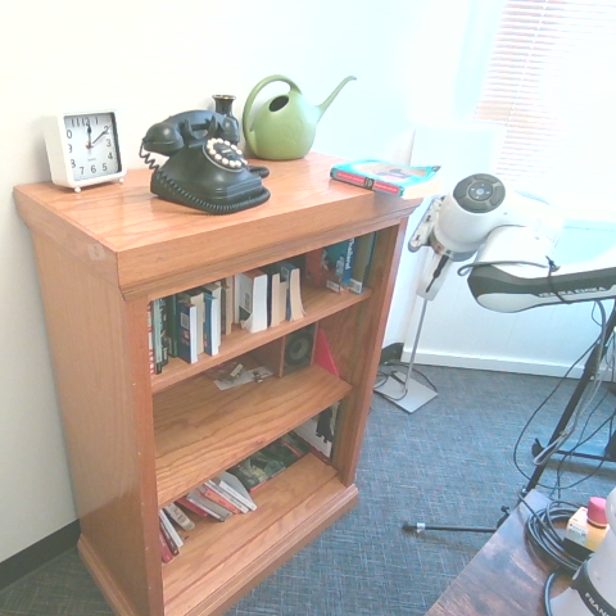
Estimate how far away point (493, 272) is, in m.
0.74
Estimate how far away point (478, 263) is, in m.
0.78
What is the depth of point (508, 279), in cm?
72.8
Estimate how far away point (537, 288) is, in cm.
69.8
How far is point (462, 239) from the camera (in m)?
0.80
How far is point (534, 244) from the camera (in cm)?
73.8
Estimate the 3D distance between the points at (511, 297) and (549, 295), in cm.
5.0
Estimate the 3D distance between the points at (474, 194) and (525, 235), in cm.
9.6
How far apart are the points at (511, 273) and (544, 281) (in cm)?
4.9
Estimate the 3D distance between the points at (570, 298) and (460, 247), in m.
0.19
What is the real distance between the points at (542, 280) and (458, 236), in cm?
14.5
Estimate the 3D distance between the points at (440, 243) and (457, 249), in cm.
2.9
